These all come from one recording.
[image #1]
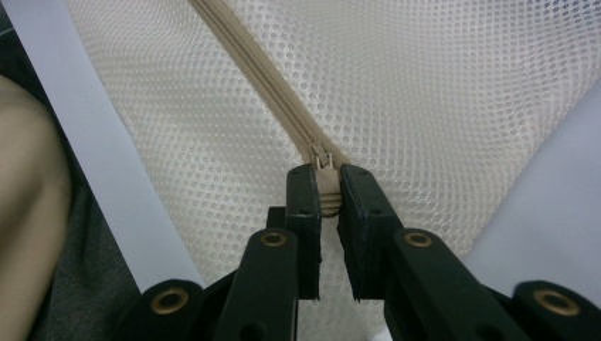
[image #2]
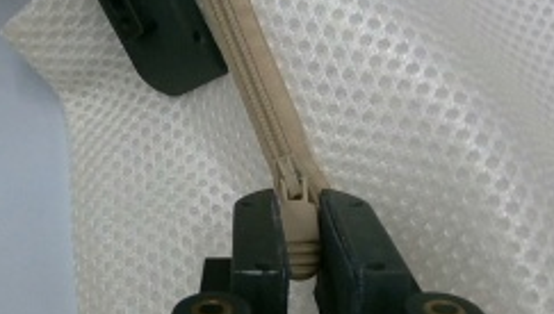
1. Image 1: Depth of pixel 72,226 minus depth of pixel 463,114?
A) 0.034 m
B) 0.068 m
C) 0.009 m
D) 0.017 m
B)
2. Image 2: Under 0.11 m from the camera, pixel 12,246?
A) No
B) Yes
A)
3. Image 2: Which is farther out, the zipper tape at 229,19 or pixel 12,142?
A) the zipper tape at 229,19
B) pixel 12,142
B)
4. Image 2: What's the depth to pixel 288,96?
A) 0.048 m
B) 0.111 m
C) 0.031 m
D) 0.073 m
B)
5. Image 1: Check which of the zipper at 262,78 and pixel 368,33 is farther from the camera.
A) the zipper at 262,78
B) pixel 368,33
B)
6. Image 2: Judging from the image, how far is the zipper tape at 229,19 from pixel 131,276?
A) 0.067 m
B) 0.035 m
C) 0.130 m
A)
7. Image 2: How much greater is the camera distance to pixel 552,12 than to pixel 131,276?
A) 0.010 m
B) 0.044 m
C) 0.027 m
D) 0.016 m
B)
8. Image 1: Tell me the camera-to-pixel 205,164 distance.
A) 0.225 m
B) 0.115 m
B)
